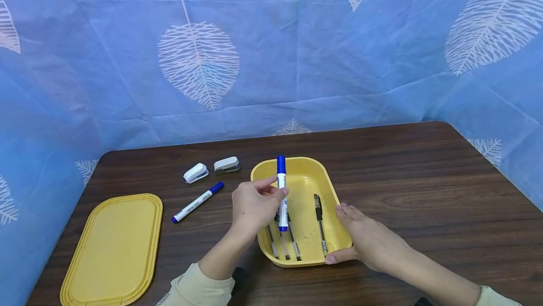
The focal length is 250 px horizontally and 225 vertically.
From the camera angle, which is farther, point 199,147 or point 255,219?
point 199,147

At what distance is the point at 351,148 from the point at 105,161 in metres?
0.69

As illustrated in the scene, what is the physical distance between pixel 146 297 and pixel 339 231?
0.38 meters

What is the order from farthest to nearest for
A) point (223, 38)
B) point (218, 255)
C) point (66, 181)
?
1. point (66, 181)
2. point (223, 38)
3. point (218, 255)

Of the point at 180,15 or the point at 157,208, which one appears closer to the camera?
the point at 180,15

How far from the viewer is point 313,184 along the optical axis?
595mm

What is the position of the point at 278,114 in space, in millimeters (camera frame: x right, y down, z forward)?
(16, -111, 651)

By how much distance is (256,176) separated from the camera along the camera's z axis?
554 millimetres

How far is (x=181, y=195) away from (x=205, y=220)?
0.09 m

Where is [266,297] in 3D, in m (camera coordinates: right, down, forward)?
(-0.011, 0.274, 0.447)

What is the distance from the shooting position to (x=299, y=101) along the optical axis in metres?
0.62

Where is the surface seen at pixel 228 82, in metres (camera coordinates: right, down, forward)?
(-0.096, -0.176, 0.551)

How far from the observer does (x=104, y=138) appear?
64.4cm

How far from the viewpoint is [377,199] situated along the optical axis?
58.4cm

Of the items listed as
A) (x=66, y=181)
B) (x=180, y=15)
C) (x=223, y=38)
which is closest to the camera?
(x=180, y=15)

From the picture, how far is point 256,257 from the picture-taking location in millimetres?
502

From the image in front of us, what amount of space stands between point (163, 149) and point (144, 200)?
19.6 cm

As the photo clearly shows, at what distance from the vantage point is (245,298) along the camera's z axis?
0.45 meters

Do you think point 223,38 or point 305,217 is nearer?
point 223,38

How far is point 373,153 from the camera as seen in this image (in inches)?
26.38

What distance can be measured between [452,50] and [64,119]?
904mm

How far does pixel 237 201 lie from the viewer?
1.268 ft

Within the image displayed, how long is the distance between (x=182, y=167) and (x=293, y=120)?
32.6 cm
